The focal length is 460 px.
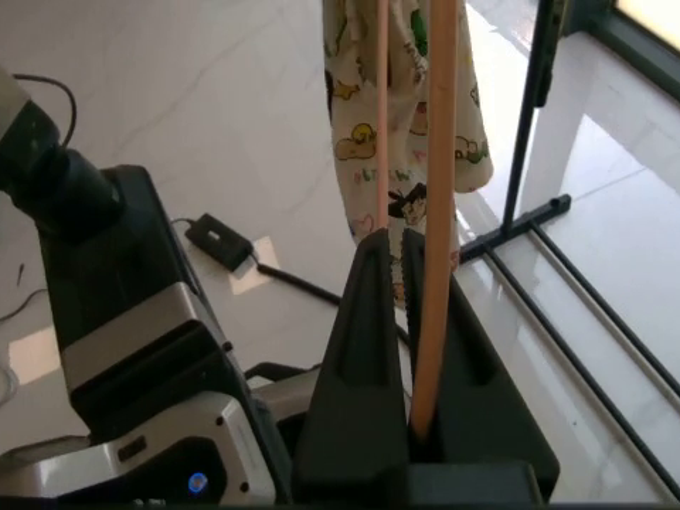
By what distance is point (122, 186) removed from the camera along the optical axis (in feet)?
1.822

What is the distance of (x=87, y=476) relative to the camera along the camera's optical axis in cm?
37.3

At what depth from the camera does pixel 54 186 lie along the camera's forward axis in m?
0.468

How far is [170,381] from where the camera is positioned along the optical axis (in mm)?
442

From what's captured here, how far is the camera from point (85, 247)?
0.522 metres

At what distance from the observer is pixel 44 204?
473 mm

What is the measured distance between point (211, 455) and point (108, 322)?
7.10 inches

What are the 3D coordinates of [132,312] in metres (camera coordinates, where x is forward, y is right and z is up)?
(0.466, -0.209, -0.058)

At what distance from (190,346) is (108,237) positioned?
7.00 inches

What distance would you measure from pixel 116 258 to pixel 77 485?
0.762 feet

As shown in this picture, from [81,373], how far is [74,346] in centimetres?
3.5

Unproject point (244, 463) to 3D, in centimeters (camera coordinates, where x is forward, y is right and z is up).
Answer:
(37.0, -7.7, -16.9)

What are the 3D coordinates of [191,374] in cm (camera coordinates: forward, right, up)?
(44.1, -14.1, -11.5)

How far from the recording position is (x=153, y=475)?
0.390 metres

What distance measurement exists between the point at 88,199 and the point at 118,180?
0.064 m

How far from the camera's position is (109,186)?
534 millimetres

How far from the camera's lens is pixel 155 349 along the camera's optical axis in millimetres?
446
